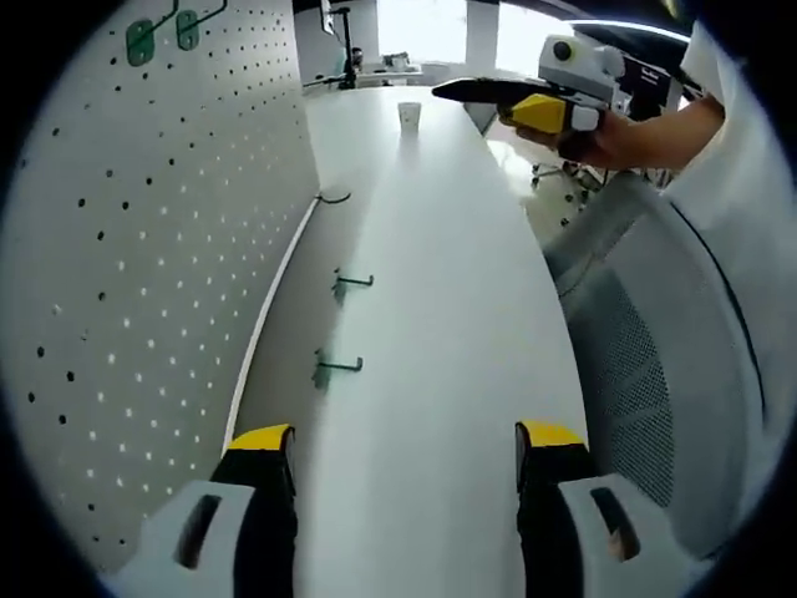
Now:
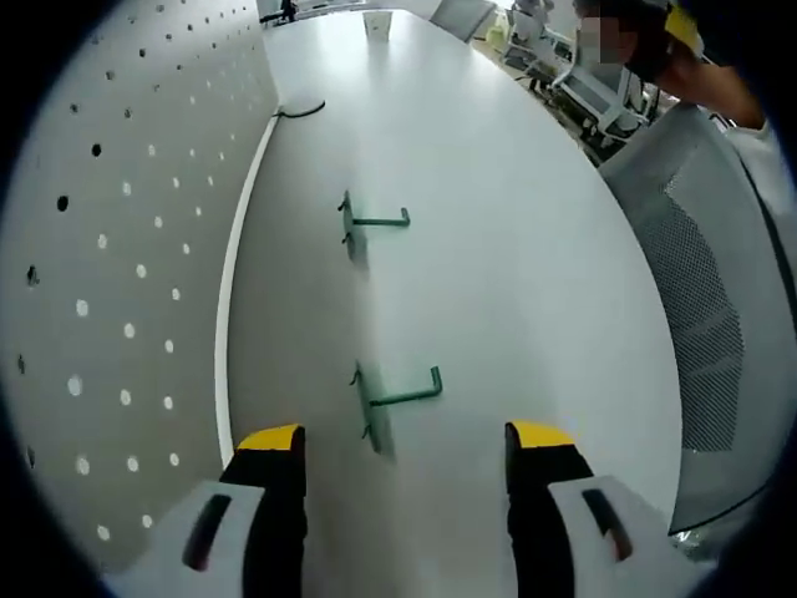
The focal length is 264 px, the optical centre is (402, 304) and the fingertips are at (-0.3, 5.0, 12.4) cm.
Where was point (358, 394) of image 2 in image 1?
[317, 358]
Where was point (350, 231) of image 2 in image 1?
[337, 283]
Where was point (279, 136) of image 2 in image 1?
[316, 215]
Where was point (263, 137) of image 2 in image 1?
[305, 215]
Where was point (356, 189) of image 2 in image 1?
[350, 261]
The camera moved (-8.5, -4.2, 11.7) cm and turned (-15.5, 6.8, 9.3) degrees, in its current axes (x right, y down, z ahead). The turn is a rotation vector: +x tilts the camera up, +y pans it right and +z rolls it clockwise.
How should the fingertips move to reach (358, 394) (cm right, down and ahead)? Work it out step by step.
Same point in image 1: (317, 358)
Lens distortion: small
Without the rotation = (317, 358) rotated by (15.5, -6.8, -9.3) degrees = (288, 303)
Shift in y = 303 - 394 = -91 px
Pixels from centre = 303 - 304 = -1 px
Depth = (focal length · move down - pixels from centre · move ahead) / shift = (264 · (-4.2) - (-1) · 11.7) / (-91) = (-1108.8 - (-11.7)) / (-91) = -1097.1 / (-91) = 12.1 cm
Right of the camera ≈ -2.2 cm
Down from the camera ≈ 4.3 cm
From the fingertips = (right, down, depth) - fingertips = (-2.2, 4.3, 12.1) - (-0.3, 5.0, 12.4) = (-1.9, -0.7, -0.3) cm
Between the fingers? yes
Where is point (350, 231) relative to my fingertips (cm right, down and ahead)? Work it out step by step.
Same point in image 1: (337, 283)
Lens distortion: small
Without the rotation = (337, 283) rotated by (15.5, -6.8, -9.3) degrees = (289, 220)
Shift in x = 289 - 350 = -61 px
Pixels from centre = 289 - 402 = -113 px
Depth = (focal length · move right - pixels from centre · move ahead) / shift = (264 · (-8.5) - (-113) · 11.7) / (-61) = (-2244 - (-1322.1)) / (-61) = -921.9 / (-61) = 15.1 cm
Right of the camera ≈ -3.1 cm
Down from the camera ≈ -4.4 cm
From the fingertips = (right, down, depth) - fingertips = (-3.1, -4.4, 15.1) - (-0.3, 5.0, 12.4) = (-2.8, -9.4, 2.7) cm
Between the fingers? no
